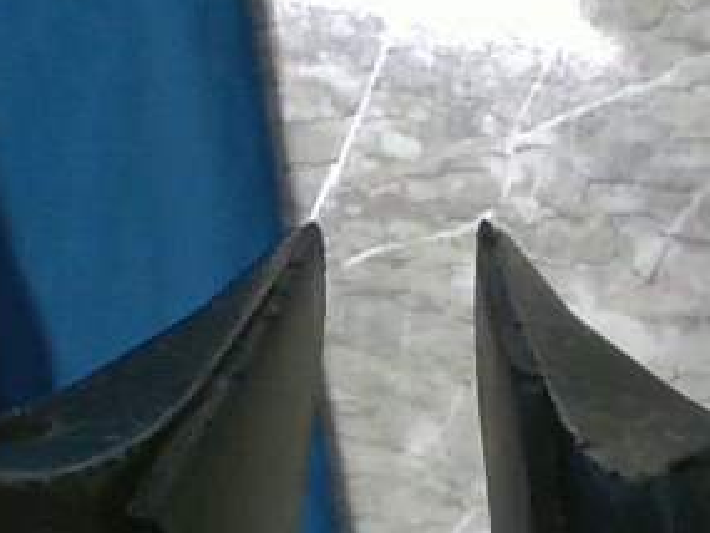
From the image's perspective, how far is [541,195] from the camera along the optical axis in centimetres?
21.6

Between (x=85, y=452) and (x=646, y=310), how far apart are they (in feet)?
0.550

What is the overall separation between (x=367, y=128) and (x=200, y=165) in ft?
0.160

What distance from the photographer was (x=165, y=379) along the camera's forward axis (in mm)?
93

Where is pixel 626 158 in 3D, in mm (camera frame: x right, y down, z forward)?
(57, -23, 202)

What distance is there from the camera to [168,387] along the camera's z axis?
91 mm

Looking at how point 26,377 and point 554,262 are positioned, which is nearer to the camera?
point 554,262

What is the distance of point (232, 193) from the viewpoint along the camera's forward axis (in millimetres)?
252

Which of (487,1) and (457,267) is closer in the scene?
(487,1)

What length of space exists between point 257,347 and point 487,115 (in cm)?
12.2

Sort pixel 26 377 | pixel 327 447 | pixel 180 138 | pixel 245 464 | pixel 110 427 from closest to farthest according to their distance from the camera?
pixel 110 427
pixel 245 464
pixel 180 138
pixel 327 447
pixel 26 377

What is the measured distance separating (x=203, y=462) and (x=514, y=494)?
0.095ft

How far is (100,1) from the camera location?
0.244 meters

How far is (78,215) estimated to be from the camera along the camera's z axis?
28.6cm

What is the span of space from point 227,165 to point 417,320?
0.061m

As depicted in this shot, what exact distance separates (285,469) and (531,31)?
113 mm

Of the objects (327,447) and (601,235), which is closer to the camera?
(601,235)

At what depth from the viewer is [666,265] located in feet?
0.690

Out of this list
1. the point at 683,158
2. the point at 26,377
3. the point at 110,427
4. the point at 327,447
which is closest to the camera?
the point at 110,427

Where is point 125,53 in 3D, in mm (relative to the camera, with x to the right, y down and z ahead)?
(-58, -54, 248)

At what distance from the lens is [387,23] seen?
0.702ft

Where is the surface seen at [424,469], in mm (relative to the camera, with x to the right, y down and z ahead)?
(19, 54, 274)

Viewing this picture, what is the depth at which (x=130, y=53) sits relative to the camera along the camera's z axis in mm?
247
